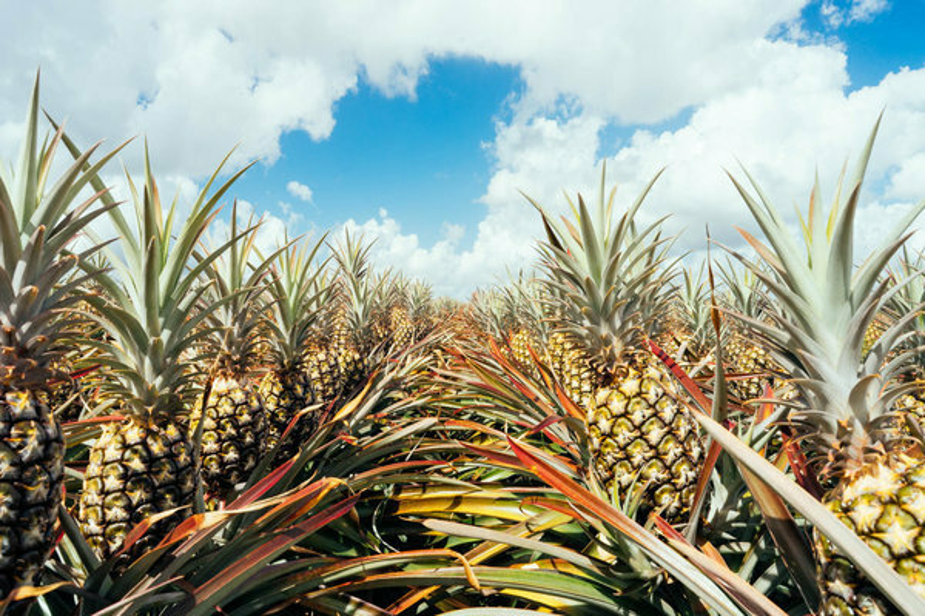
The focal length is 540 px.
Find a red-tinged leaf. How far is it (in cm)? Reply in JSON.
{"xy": [269, 552], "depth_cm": 47.4}
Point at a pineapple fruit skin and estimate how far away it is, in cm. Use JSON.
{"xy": [645, 438], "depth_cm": 62.3}
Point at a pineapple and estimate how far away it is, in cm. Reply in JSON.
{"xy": [147, 368], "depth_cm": 54.4}
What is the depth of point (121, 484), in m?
0.51
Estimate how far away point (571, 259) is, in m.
0.72
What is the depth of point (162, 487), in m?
0.52
